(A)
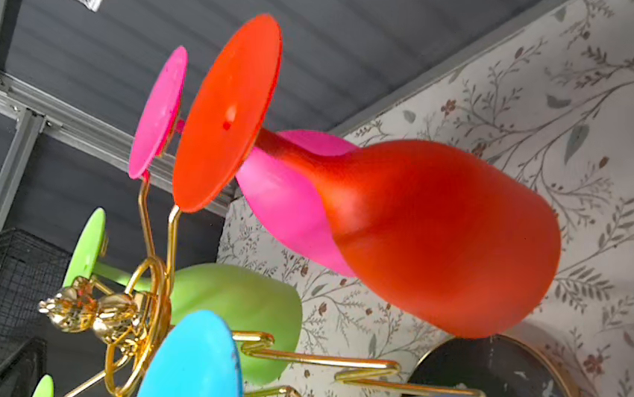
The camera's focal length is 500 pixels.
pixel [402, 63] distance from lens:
65.8cm
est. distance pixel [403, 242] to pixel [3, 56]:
75.3cm
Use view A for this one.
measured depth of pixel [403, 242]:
23.1cm
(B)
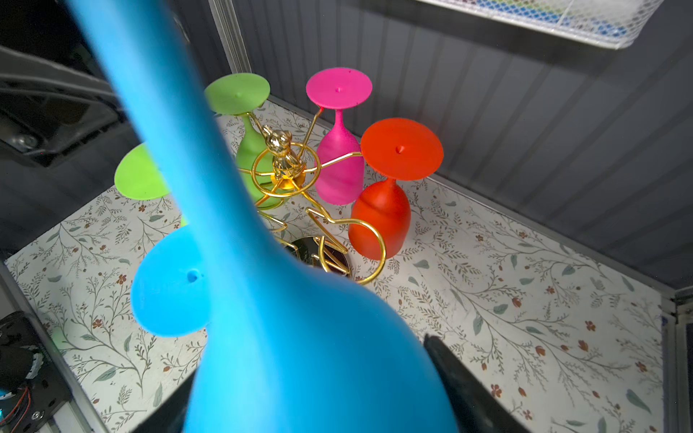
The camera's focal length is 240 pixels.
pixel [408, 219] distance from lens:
30.8cm
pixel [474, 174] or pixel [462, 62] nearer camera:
pixel [462, 62]
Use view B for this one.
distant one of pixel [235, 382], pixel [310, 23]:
pixel [310, 23]
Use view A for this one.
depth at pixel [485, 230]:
24.1cm
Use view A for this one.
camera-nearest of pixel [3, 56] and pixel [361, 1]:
pixel [361, 1]
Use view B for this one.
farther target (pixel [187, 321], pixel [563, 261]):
pixel [563, 261]
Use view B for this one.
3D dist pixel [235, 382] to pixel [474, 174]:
64.4cm
